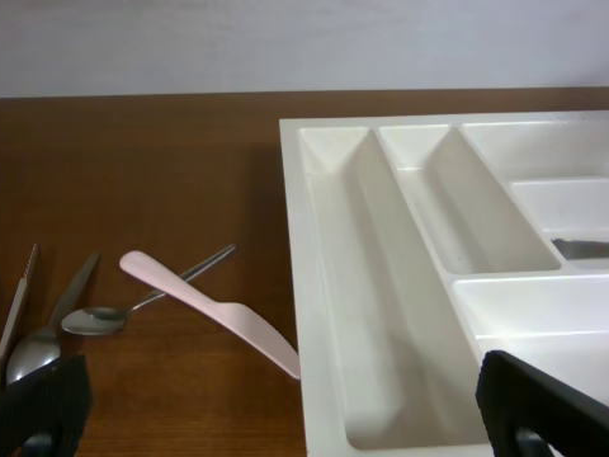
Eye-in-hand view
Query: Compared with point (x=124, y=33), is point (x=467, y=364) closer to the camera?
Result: yes
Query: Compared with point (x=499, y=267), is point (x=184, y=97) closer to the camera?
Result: no
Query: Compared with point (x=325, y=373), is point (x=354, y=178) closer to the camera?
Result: no
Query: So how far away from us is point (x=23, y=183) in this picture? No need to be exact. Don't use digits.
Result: forty-two centimetres
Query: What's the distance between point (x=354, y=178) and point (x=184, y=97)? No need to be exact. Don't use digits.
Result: thirty-one centimetres
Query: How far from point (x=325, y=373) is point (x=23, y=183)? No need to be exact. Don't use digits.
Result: thirty-nine centimetres
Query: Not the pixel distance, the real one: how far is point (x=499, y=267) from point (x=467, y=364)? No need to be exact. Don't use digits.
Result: thirteen centimetres
